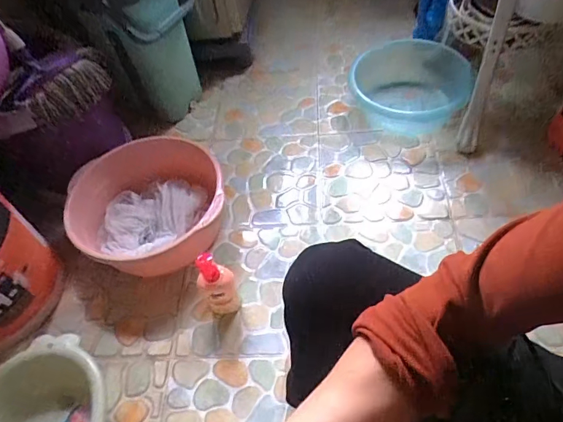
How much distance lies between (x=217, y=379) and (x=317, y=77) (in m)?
0.82

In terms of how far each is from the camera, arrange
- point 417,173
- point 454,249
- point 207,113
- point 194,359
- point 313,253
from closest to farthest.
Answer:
point 313,253 → point 194,359 → point 454,249 → point 417,173 → point 207,113

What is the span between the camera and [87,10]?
3.198 ft

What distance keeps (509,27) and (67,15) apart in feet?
3.29

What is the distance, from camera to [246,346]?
0.82 m

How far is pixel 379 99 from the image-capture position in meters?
1.18

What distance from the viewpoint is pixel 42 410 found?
763 mm

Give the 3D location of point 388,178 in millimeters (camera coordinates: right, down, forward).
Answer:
(265, -79, 1026)

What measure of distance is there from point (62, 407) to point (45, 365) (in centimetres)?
8.6

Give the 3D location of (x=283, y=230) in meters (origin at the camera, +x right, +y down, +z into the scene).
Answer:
(0.007, 0.044, 0.963)

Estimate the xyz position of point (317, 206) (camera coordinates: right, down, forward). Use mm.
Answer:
(84, -11, 985)

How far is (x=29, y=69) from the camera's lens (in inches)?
33.62

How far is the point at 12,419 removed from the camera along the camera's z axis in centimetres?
74.4

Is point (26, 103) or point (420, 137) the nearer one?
point (26, 103)

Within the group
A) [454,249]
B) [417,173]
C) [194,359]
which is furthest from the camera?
[417,173]

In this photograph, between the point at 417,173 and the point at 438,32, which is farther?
the point at 438,32

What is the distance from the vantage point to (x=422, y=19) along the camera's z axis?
112.2 cm

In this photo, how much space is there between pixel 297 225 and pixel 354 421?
2.275 ft

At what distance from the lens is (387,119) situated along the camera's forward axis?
3.359ft

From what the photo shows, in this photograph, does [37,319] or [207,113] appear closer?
[37,319]

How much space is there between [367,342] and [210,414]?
543 mm

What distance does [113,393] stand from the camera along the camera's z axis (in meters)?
0.79

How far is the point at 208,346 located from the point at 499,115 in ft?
2.98
